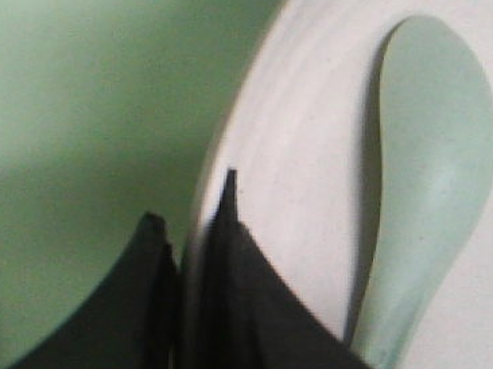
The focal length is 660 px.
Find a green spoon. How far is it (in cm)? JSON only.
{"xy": [438, 120], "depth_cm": 18.1}
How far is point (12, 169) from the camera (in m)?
0.193
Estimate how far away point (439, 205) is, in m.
0.180
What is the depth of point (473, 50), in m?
0.191
